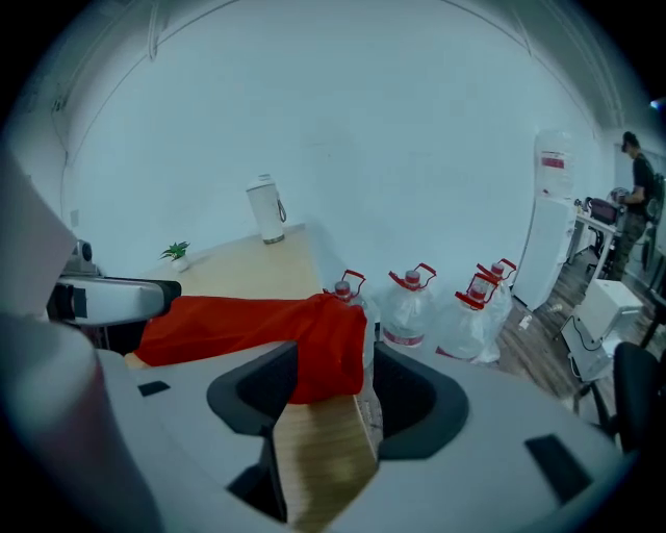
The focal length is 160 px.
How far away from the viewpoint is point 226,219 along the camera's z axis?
61.7cm

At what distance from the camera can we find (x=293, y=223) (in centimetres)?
65.0

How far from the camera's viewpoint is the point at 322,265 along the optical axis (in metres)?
0.732

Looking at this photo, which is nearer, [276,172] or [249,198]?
[249,198]

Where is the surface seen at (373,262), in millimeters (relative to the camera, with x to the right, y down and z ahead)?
(185, -14, 744)

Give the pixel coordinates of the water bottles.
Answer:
[416,307]

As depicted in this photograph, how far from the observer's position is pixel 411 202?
2.062 feet

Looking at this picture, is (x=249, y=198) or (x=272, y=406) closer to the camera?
(x=272, y=406)

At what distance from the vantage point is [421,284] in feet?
2.014

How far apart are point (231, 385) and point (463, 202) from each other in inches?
38.23

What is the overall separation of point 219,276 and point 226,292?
0.097 metres

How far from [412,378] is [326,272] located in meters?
0.691

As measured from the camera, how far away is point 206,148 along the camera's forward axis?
467 millimetres

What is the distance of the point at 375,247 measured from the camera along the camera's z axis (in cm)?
71.2

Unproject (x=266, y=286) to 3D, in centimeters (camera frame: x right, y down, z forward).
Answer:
(-10.9, 3.4, 24.4)

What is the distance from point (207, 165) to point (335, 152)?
550 millimetres

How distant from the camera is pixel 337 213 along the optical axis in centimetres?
64.1

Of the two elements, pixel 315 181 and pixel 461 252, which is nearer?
pixel 315 181
